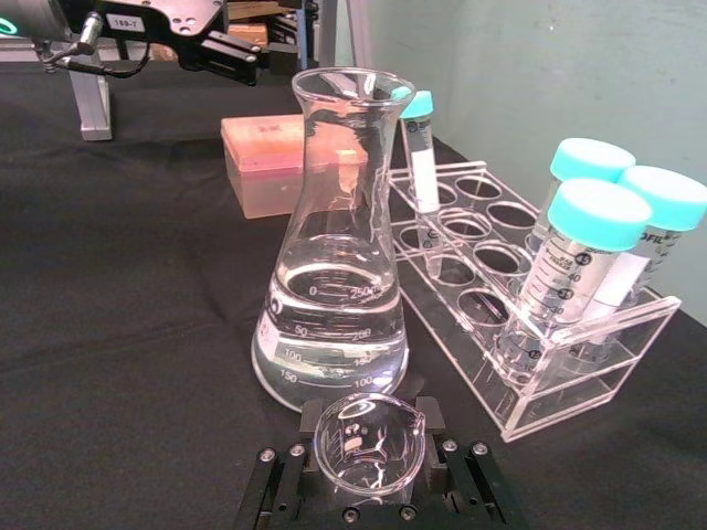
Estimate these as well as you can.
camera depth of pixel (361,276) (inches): 7.4
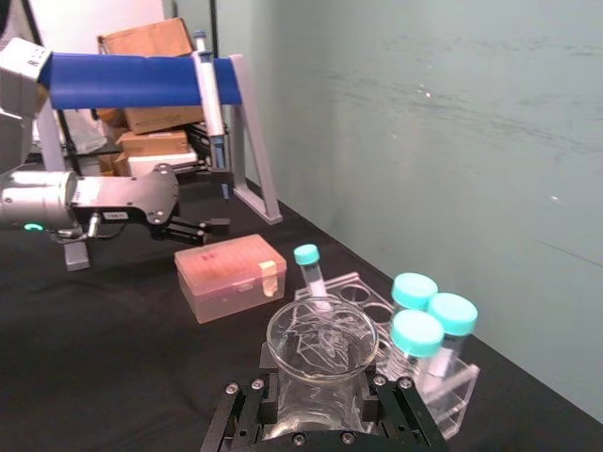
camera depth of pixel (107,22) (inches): 94.9
